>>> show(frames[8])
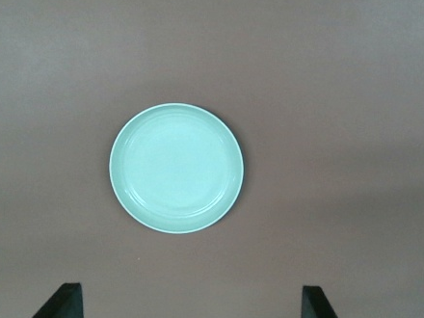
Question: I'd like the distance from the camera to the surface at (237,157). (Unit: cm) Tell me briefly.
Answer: About 55.3 centimetres from the camera.

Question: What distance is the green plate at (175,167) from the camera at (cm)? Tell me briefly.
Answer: Approximately 57.7 centimetres.

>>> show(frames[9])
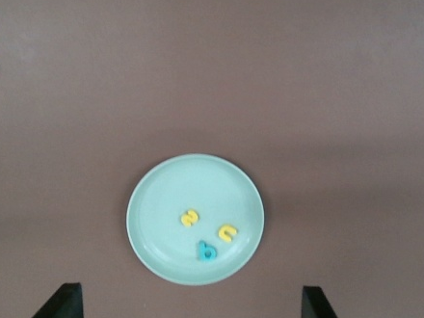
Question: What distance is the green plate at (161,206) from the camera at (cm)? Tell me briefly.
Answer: Close to 55.4 centimetres.

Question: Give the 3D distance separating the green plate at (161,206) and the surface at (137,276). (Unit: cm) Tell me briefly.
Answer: ~12.3 centimetres

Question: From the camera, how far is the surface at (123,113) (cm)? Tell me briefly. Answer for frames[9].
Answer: It's roughly 53.1 centimetres from the lens.

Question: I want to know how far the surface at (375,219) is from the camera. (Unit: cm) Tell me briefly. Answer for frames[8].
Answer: 58.9 centimetres, roughly.

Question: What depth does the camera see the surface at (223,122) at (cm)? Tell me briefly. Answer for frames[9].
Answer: About 54.1 centimetres from the camera.

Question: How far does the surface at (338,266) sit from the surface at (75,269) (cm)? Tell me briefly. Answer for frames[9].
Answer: About 41.3 centimetres.

